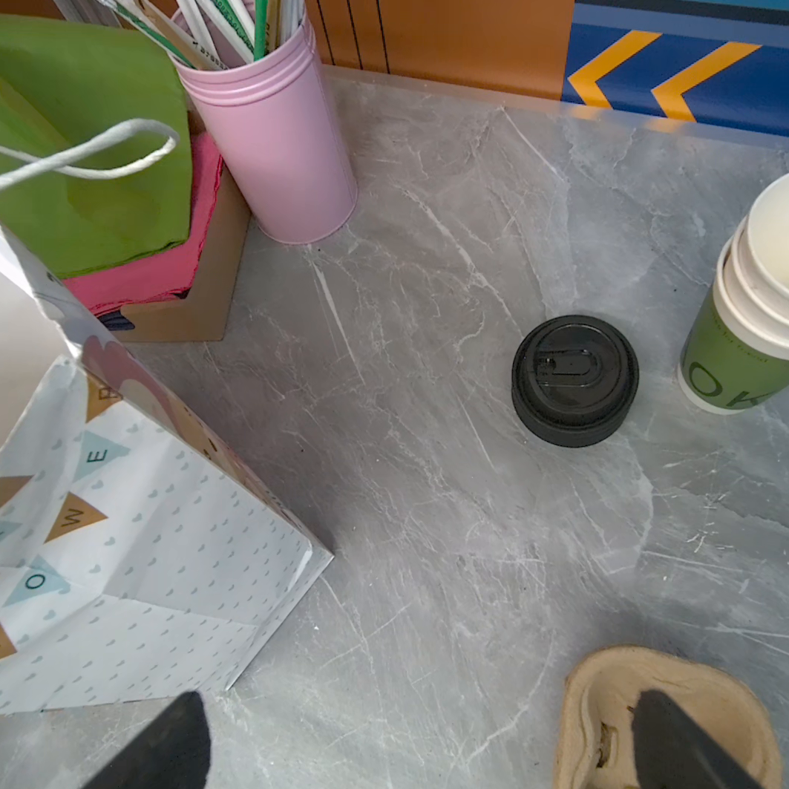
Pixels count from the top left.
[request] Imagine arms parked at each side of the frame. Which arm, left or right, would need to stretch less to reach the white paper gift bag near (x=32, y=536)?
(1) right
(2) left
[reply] (2) left
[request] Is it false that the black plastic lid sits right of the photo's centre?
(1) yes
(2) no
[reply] (2) no
